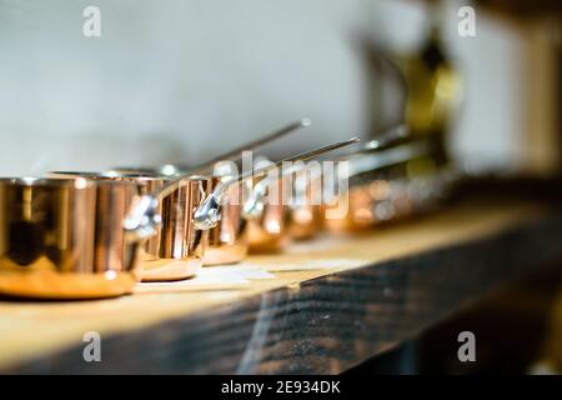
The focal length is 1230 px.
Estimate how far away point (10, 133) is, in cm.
91.1
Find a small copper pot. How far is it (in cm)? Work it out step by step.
Position in the image: (175, 223)
Edges: (129, 173), (197, 271)
Span in the image = sqrt((197 - 129)^2 + (271 - 173)^2) = 119 px
Real span ≈ 7.3 cm
Distance = focal length * real span / span in the image = 1230 * 7.3 / 119 = 75.5 cm
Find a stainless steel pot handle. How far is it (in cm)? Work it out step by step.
Position in the image: (222, 188)
Edges: (194, 215), (356, 138)
Span in the image = sqrt((356 - 194)^2 + (215 - 138)^2) = 179 px
Real span ≈ 11.0 cm
Distance = focal length * real span / span in the image = 1230 * 11.0 / 179 = 75.6 cm
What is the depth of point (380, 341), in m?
0.87
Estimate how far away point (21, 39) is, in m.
0.92
